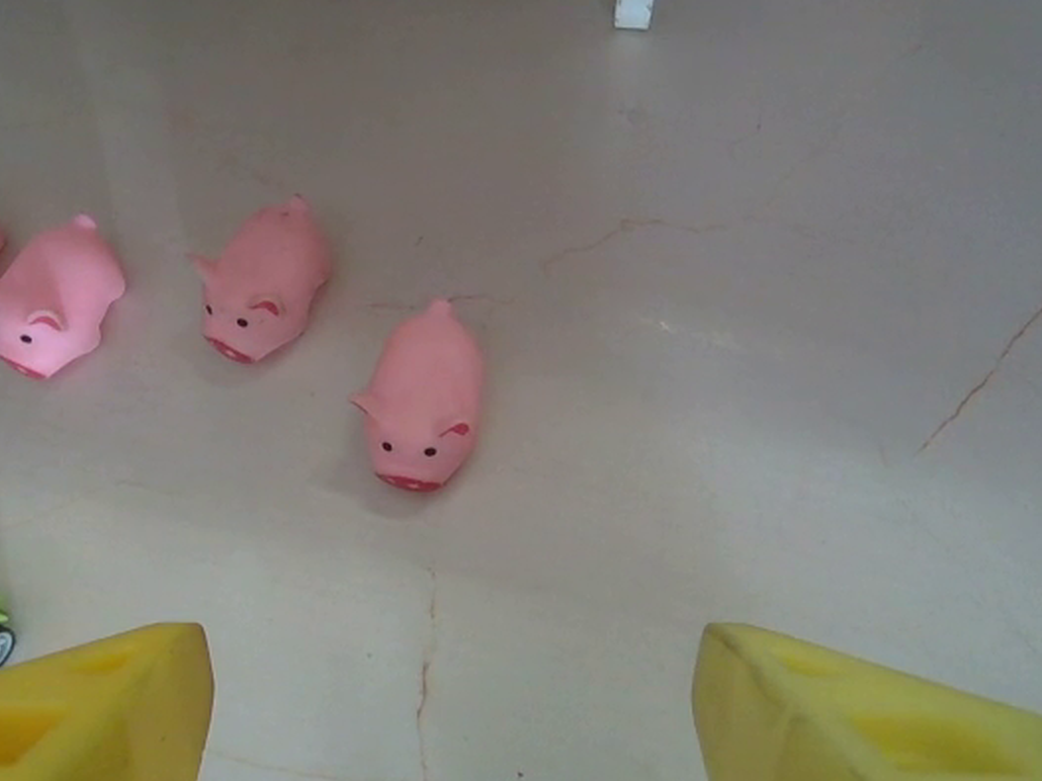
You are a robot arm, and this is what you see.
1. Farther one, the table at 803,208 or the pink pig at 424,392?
the table
